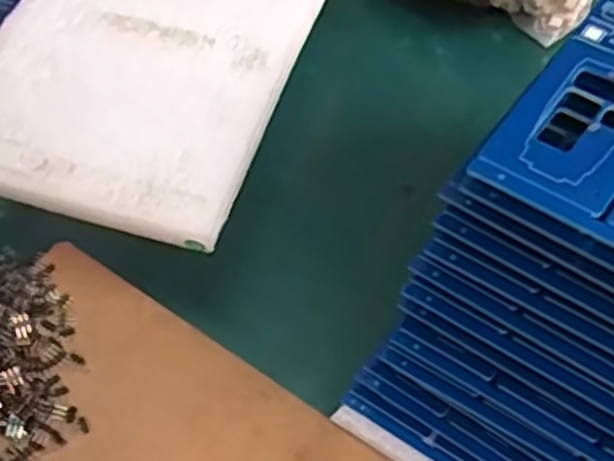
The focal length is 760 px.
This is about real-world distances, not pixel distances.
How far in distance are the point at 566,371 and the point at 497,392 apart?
0.028m

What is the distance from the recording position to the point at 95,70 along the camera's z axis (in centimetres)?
37.5

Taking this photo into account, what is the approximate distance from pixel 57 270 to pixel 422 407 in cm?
18.7

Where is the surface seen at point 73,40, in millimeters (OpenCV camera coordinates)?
(-117, -93, 387)

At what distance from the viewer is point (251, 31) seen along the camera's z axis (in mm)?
387

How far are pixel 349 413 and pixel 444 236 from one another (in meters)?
0.096

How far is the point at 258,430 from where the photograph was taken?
0.315 meters

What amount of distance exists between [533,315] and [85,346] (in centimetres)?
19.8

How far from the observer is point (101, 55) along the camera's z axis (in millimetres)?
380

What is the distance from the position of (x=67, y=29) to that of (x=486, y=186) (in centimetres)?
25.1

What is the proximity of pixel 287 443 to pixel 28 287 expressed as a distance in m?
0.146

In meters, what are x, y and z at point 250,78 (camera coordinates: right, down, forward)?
(-0.027, -0.070, 0.369)

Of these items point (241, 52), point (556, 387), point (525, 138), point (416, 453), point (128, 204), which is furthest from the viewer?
point (241, 52)

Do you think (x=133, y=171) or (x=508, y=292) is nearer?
(x=508, y=292)

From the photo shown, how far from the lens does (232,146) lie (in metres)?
0.352

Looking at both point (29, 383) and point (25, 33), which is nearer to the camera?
point (29, 383)

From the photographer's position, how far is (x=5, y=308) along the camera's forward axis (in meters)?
0.344

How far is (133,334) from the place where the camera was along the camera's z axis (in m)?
0.342

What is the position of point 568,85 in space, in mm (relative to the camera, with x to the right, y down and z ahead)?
(81, -44, 250)

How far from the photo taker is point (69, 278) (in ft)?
1.190

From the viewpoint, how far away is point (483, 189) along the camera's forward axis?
9.37 inches

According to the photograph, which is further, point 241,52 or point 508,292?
point 241,52

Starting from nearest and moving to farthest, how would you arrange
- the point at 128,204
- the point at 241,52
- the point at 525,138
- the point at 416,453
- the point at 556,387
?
the point at 525,138 < the point at 556,387 < the point at 416,453 < the point at 128,204 < the point at 241,52
